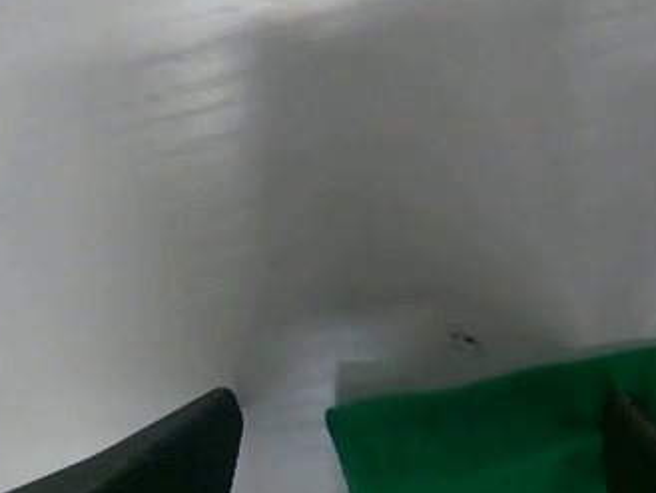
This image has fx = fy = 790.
Question: Quick sanity check: point (54, 260) more than 7 cm out from the camera? (Y/N)
Answer: Y

Question: So how far away from us is point (108, 92) in this picture? [cm] Digits only.
Answer: 13.9

Question: Camera-to-point (425, 244) range? [cm] Digits only.
Answer: 13.8

Question: Taking depth into account, what's the distance between point (425, 426) and point (425, 244)? [cm] Digits only.
Answer: 3.7

Question: Could you estimate how far point (425, 426) is from the camera? [cm] Digits only.
Answer: 15.0

Question: If I'm looking through this camera, how far away is point (559, 462)? [cm] Digits only.
Answer: 14.6

Question: please estimate depth for point (208, 290)
[cm] Digits only.
Answer: 14.8

Question: How far is point (54, 260) away from point (124, 66)? [cm] Digits only.
Answer: 3.9

